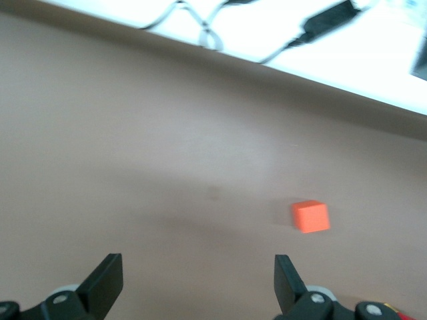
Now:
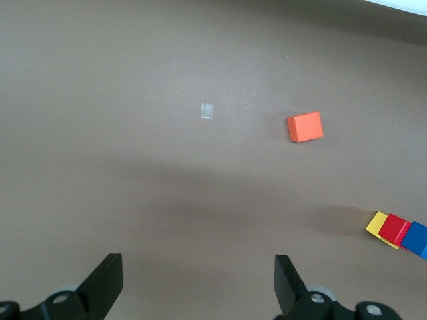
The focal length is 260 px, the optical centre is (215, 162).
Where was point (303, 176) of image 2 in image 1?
[307, 261]
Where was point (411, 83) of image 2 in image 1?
[415, 176]
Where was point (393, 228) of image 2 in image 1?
out of view
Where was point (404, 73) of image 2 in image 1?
[408, 165]
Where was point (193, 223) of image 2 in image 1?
[192, 304]
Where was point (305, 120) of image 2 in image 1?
[310, 210]
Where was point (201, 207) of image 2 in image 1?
[202, 288]
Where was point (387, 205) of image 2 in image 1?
[394, 296]
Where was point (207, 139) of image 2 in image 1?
[212, 220]
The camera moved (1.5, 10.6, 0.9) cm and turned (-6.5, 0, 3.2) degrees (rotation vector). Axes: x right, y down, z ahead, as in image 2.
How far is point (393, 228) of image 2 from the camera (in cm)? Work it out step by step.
Same point in image 1: out of view, so can't triangulate
Depth ≈ 50.0 cm
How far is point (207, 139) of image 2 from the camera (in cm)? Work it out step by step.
Same point in image 1: (212, 220)
Lens distortion: small
With the camera's turn undone = (212, 220) rotated by (6.5, 0, -3.2) degrees = (214, 190)
Disparity in y = 190 - 139 = 51 px
Pixels from centre = 190 - 162 = 28 px
Depth = (focal length × move down - pixels from centre × move ahead) / disparity = (260 × 10.6 - 28 × 0.9) / 51 = (2756 - 25.2) / 51 = 2730.8 / 51 = 53.5 cm
